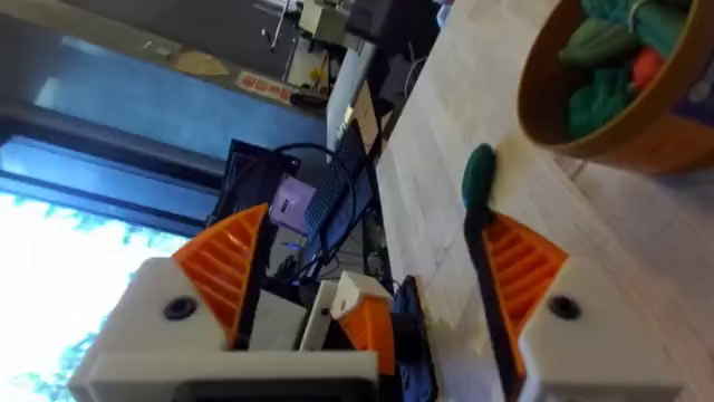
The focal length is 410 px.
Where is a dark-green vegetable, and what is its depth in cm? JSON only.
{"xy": [480, 176], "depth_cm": 50.6}
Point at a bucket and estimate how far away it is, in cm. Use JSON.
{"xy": [658, 123], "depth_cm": 22.9}
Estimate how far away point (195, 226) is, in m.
3.494
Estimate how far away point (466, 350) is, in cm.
46.5
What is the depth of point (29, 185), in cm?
321.8
